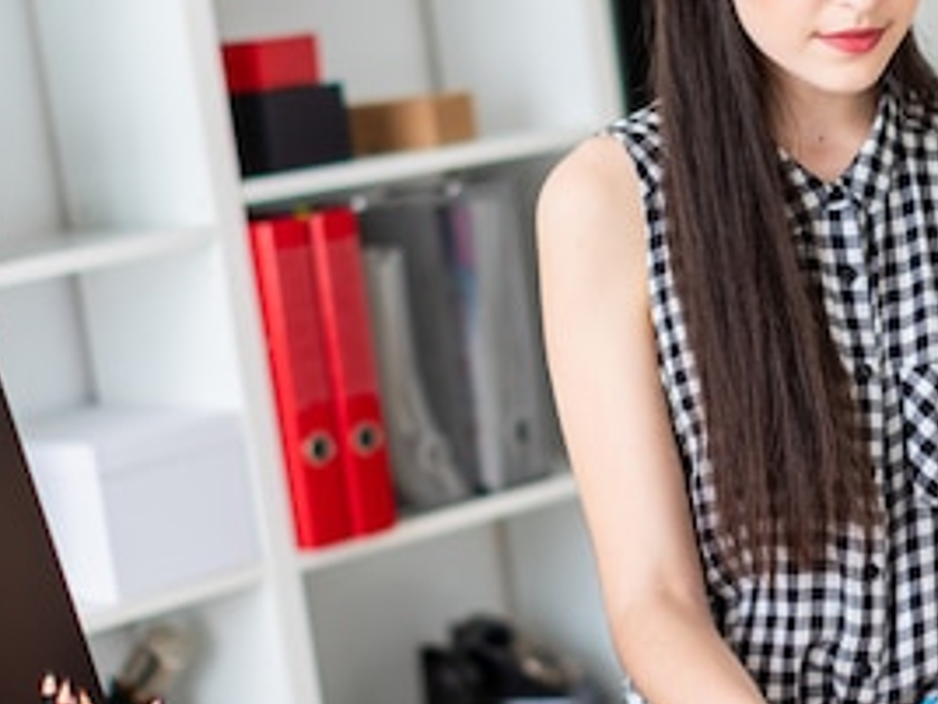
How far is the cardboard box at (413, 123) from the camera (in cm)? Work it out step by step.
Edges: (351, 132), (476, 114)
Actual span ≈ 15.7 cm
Apparent span = √((476 - 351)² + (132 - 114)²) = 126 px
Focal length ≈ 2510 px
Distance = focal length × actual span / apparent span = 2510 × 15.7 / 126 = 312.8 cm
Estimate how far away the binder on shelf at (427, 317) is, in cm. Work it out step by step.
Edges: (379, 194), (485, 491)
Actual span ≈ 38.8 cm
Apparent span = √((485 - 379)² + (491 - 194)²) = 315 px
Distance = focal length × actual span / apparent span = 2510 × 38.8 / 315 = 309.2 cm
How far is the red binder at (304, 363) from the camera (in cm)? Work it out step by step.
Edges: (275, 216), (325, 548)
Actual span ≈ 39.1 cm
Apparent span = √((325 - 275)² + (548 - 216)²) = 336 px
Distance = focal length × actual span / apparent span = 2510 × 39.1 / 336 = 292.1 cm
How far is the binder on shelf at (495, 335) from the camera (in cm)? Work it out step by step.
Edges: (484, 182), (519, 486)
Actual span ≈ 38.2 cm
Apparent span = √((519 - 484)² + (486 - 182)²) = 306 px
Distance = focal length × actual span / apparent span = 2510 × 38.2 / 306 = 313.3 cm
